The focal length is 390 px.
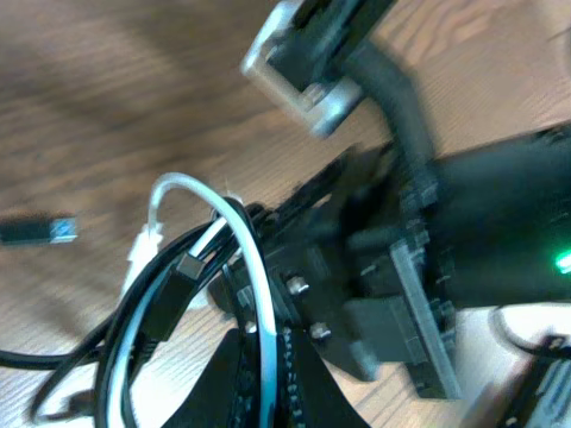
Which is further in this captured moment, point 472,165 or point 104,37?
point 104,37

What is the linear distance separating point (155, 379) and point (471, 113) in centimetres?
47.3

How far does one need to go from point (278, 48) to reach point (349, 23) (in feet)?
0.078

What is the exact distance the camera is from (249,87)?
327 mm

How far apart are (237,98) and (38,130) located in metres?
0.149

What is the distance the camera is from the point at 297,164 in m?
0.342

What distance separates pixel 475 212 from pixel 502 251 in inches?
0.53

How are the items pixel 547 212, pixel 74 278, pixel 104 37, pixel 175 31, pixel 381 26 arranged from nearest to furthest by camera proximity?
pixel 547 212
pixel 74 278
pixel 104 37
pixel 175 31
pixel 381 26

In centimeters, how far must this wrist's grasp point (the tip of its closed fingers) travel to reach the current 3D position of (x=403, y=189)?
6.7

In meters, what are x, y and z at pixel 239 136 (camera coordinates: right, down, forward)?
(-0.038, -0.064, 0.315)

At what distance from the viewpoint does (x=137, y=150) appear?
0.881 feet

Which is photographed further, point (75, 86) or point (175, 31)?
point (175, 31)

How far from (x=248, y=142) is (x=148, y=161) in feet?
0.277

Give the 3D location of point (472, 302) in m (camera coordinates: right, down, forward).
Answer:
(0.059, 0.028, 0.125)

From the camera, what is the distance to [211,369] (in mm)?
71

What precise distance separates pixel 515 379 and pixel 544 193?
0.451 m

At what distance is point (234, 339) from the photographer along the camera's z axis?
0.275 feet

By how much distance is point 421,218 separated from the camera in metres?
0.124

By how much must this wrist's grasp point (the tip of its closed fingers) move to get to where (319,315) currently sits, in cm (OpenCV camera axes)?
(1.6, -0.1, 3.2)

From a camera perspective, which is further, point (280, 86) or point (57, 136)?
point (57, 136)

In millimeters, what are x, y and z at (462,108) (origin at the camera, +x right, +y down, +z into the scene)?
(220, -132, 492)

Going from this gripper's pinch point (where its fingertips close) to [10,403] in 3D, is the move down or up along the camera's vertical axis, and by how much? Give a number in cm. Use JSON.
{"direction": "down", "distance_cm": 7.3}

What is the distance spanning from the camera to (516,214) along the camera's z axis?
11.2 centimetres

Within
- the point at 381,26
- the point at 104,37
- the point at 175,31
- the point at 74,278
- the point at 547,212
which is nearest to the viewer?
the point at 547,212

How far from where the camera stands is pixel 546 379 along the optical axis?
45.7cm

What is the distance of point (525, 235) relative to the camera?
0.364 ft

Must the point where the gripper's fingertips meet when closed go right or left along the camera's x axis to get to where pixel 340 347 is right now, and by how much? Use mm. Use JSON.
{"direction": "right", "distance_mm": 24}
